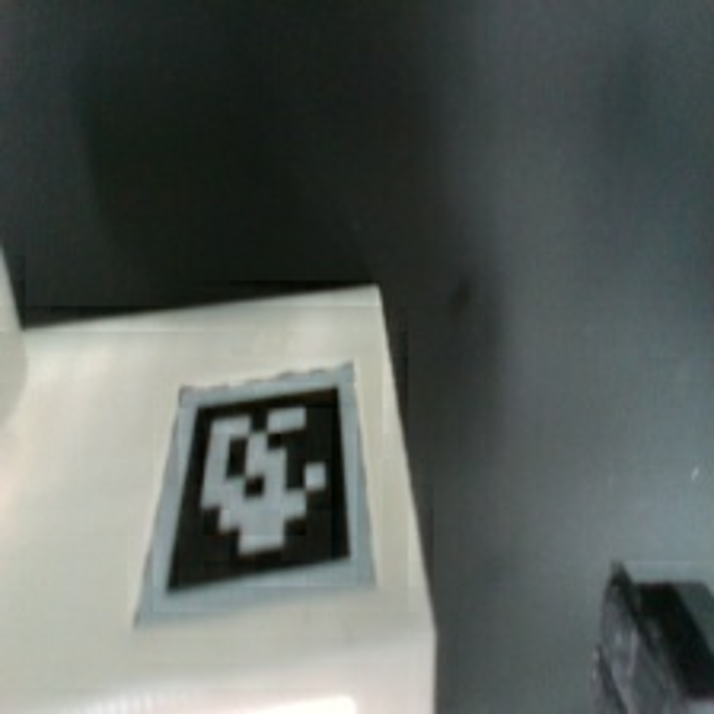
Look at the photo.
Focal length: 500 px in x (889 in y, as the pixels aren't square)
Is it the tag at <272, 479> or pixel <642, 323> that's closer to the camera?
The tag at <272, 479>

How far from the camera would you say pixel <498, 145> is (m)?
About 0.082 metres

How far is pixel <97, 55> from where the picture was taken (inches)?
About 2.8 inches

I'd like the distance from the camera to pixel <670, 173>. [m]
About 0.086 metres

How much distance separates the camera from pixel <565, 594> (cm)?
About 11.4 centimetres

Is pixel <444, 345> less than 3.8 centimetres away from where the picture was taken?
No

